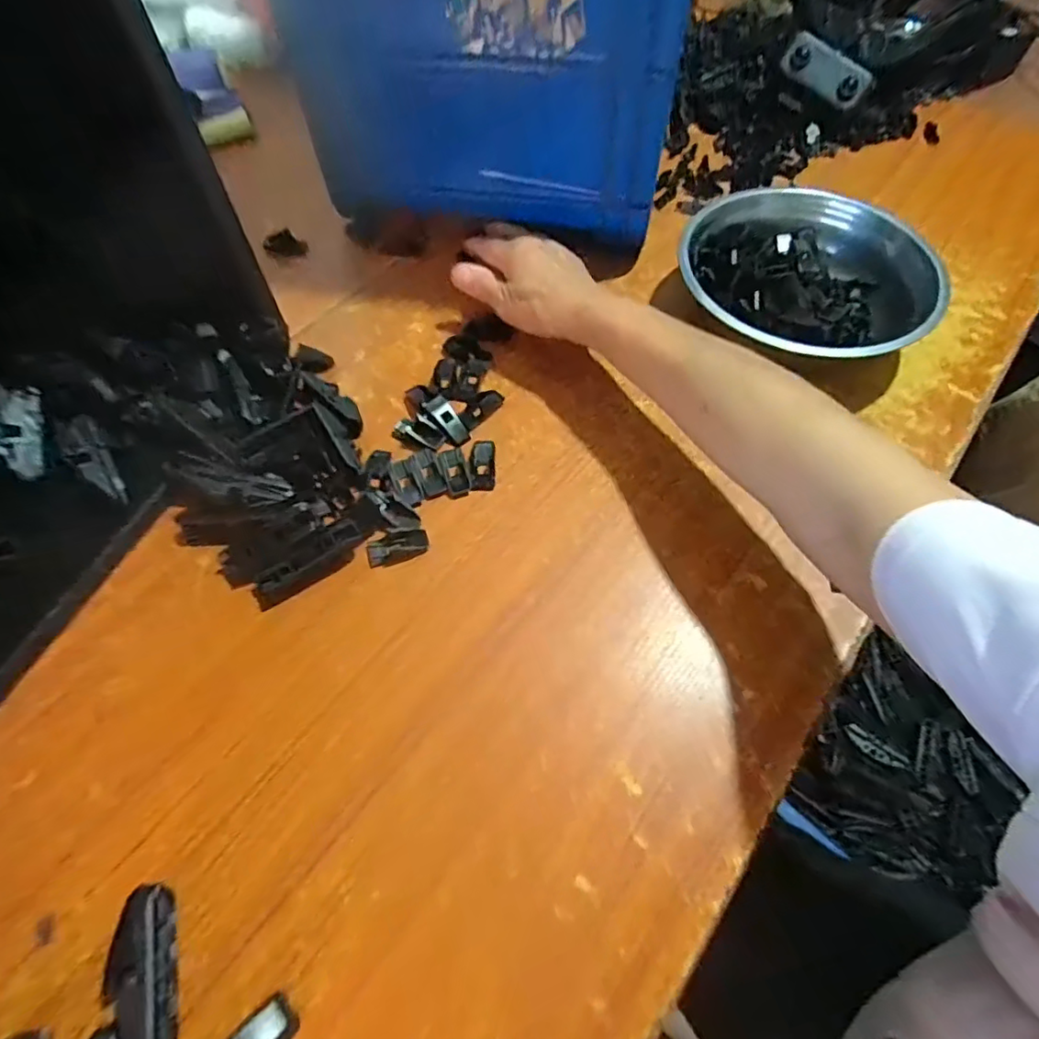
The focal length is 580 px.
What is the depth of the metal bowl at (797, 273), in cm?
48.3
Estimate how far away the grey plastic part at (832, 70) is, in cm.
61.1
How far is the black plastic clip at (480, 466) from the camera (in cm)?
43.4
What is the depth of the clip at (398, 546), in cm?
39.9
